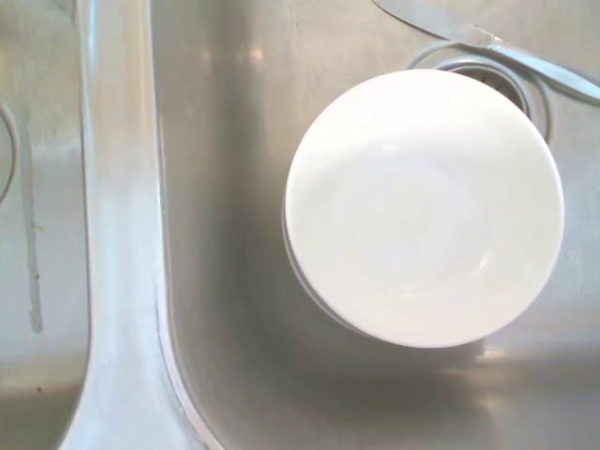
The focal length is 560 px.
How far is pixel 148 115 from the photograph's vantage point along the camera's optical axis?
216 mm

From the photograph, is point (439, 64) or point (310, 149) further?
point (439, 64)

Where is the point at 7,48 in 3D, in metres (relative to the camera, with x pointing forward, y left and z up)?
(0.425, 0.225, 0.135)

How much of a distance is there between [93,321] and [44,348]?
0.239 metres

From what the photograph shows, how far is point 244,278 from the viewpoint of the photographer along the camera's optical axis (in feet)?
1.323

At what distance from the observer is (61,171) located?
41.9cm

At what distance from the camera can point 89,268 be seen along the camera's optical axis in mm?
206

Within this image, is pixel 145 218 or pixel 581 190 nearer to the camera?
pixel 145 218

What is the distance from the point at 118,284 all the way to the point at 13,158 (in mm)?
271

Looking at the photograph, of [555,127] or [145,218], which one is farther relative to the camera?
[555,127]

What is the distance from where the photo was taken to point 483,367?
40.6 centimetres

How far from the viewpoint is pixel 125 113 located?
0.215 metres

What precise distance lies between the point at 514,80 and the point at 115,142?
326mm

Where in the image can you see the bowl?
(422, 207)

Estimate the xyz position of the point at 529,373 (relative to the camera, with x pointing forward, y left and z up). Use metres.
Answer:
(0.402, -0.157, -0.103)

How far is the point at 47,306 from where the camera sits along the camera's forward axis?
16.21 inches

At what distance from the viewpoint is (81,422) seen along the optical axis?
202mm

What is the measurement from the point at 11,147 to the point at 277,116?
0.199 m
